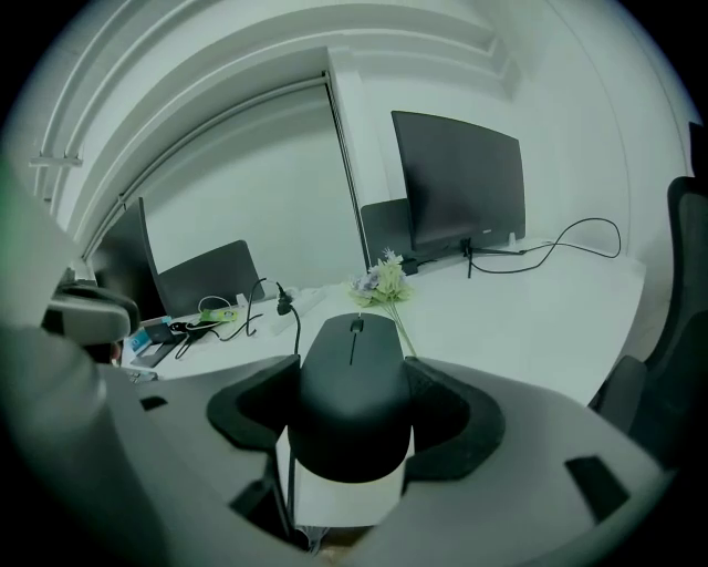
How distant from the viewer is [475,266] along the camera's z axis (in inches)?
18.38

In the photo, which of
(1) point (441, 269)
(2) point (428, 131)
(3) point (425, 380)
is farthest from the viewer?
(1) point (441, 269)

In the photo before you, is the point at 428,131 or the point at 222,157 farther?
the point at 222,157

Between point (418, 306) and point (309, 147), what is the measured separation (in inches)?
32.42

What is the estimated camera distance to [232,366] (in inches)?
11.04

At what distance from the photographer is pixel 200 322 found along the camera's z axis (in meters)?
0.445

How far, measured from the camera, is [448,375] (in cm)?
5.3

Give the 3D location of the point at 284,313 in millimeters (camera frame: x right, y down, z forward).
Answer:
(-179, 92, 406)

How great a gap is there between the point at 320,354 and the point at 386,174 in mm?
637

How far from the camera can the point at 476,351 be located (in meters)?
0.207

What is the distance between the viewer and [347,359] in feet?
0.278

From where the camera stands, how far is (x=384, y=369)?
0.080 metres

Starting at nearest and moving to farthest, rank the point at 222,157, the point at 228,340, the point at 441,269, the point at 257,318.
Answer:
the point at 228,340 < the point at 257,318 < the point at 441,269 < the point at 222,157

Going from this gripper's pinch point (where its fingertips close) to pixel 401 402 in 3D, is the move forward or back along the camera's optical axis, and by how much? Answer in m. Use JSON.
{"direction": "back", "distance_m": 0.037}

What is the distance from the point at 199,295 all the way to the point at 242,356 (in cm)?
48.5

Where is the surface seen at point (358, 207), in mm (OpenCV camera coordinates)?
(21, -338, 764)

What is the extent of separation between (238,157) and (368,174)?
27.04 inches

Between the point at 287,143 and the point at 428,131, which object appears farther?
the point at 287,143

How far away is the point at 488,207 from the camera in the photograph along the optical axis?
44.3 cm

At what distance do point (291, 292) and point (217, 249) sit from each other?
347 mm

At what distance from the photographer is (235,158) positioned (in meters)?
0.632

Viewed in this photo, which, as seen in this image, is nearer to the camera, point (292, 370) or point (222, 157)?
point (292, 370)

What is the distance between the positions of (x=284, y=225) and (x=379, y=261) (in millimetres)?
598

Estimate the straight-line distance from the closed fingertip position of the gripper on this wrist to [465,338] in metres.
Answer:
0.237

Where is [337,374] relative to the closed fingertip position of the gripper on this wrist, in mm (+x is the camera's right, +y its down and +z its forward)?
(-1, -5, -30)

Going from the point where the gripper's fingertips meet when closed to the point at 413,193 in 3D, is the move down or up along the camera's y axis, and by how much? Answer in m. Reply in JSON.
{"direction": "up", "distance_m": 0.264}

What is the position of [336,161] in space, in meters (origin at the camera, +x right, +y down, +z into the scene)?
(-0.083, -0.550, 0.690)
